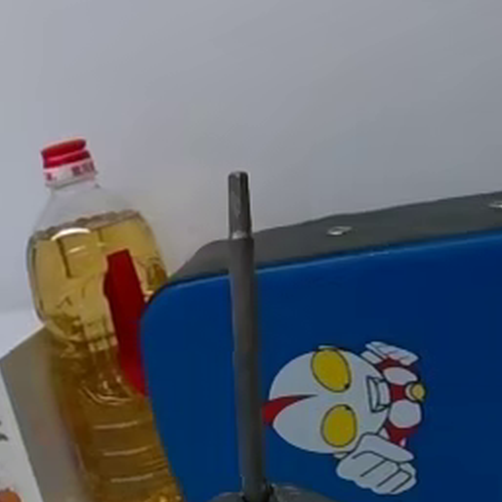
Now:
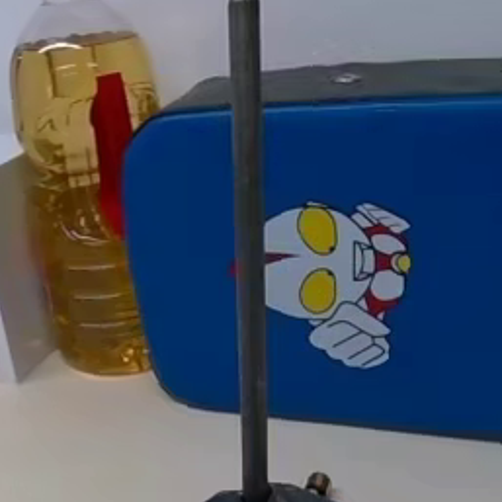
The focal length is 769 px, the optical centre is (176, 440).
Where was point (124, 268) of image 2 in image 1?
[149, 423]
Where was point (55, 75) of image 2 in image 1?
[68, 257]
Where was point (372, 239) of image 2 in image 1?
[384, 372]
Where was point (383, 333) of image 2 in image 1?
[408, 458]
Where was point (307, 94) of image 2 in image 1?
[303, 251]
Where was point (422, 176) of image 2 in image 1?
[422, 312]
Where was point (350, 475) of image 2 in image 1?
out of view
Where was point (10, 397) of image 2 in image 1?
out of view
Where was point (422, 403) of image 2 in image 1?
out of view
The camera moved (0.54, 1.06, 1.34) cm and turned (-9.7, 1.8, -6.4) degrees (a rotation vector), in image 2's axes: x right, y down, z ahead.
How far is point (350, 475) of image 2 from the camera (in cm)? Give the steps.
In image 1: out of view, so can't triangulate
Depth by eye ≈ 44.5 cm
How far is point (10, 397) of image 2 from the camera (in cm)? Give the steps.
In image 1: out of view, so can't triangulate
Depth by eye ≈ 56.2 cm
